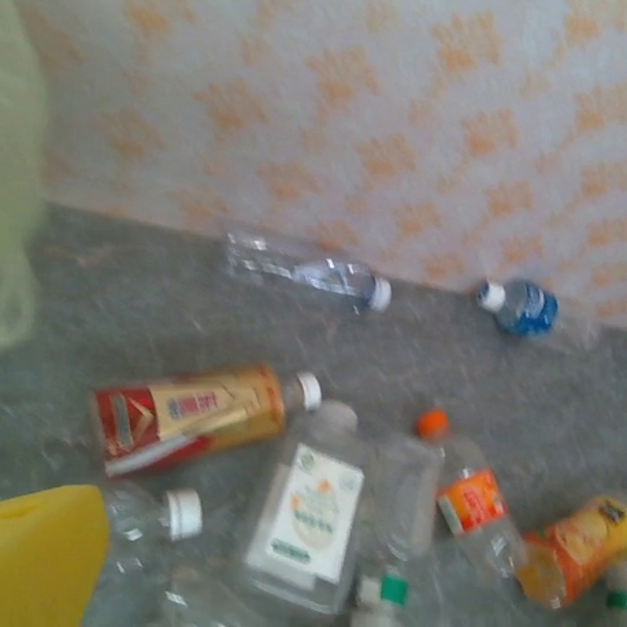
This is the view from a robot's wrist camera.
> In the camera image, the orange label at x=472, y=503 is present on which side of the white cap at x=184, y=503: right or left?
right
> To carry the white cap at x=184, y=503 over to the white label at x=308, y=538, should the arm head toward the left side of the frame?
no
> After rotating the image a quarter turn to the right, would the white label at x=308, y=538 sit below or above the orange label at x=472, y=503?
above
